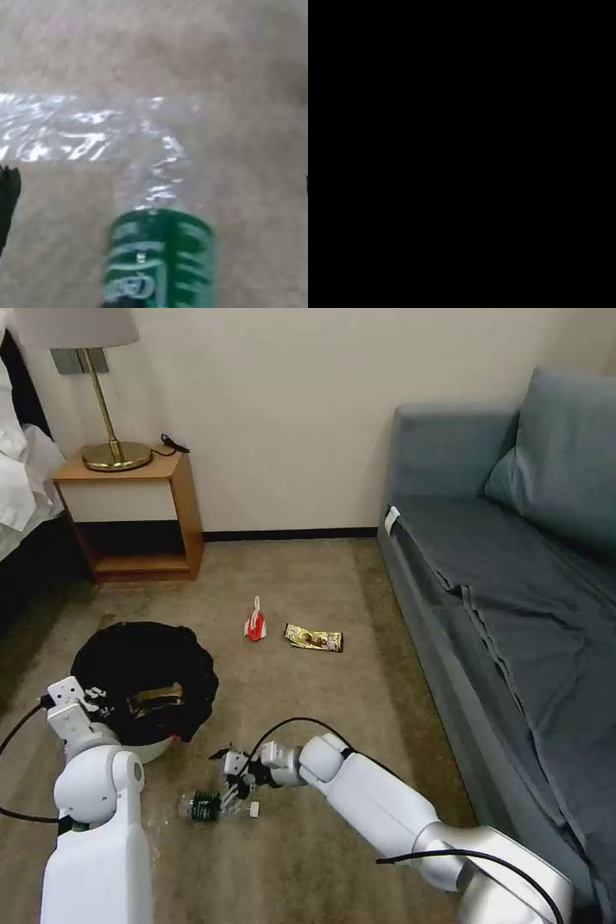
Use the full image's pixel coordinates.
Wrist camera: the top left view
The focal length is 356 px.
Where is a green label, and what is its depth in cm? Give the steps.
Location: (158, 284)
Edges: (102, 284), (214, 293)
Span in the image = √((214 - 102)² + (293 - 284)²) = 112 px
Physical span ≈ 5.4 cm
Depth = focal length · physical span / span in the image = 356 · 5.4 / 112 = 17.2 cm
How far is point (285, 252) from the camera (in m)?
0.247
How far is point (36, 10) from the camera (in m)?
0.318
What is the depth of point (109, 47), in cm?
31.0
